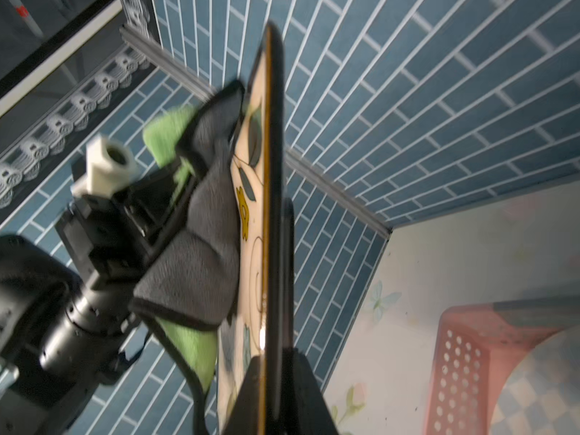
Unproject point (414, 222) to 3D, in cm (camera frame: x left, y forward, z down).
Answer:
(-34.0, 70.3, 1.3)

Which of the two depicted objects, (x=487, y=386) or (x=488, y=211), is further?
(x=488, y=211)

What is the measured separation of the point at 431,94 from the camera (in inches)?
16.98

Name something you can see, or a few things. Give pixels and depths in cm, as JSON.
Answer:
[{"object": "plate", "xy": [272, 188], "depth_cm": 7.1}, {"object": "pink basket", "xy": [455, 361], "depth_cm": 32.6}]

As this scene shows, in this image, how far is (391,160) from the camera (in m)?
0.59

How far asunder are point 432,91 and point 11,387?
1.933 feet

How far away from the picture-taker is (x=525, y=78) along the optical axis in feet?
1.18

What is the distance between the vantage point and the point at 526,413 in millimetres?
279

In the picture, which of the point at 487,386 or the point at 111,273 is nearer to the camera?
the point at 111,273

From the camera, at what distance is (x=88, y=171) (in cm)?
18.9

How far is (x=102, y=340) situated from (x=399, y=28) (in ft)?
1.63

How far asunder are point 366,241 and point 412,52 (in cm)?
48.9

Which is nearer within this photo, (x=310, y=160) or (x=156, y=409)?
(x=156, y=409)

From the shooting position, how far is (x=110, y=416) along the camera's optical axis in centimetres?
47.3

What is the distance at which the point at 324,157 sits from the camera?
2.257 ft

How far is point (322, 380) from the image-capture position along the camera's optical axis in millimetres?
649

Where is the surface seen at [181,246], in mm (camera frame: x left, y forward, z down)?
(66, 143, 17)

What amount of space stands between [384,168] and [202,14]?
0.52m
